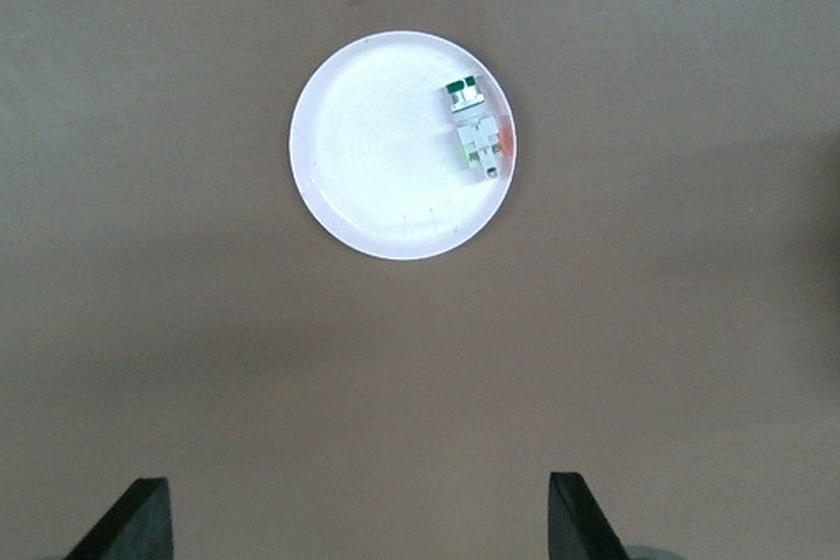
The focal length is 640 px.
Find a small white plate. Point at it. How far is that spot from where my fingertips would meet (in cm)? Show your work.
Where the fingertips would meet: pixel (364, 488), depth ≈ 16.4 cm
Small white plate: pixel (383, 174), depth ≈ 54.1 cm
Ahead = object depth - fingertip depth = 54.1 - 16.4 = 37.7 cm
Right of the fingertips ≈ -0.7 cm
Down from the fingertips ≈ -12.3 cm
Straight-line distance = √(ahead² + right² + down²) = √(37.7² + (-0.7)² + (-12.3)²) = 39.7 cm
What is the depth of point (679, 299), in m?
0.560
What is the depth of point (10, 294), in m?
0.576
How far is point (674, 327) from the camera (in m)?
0.567
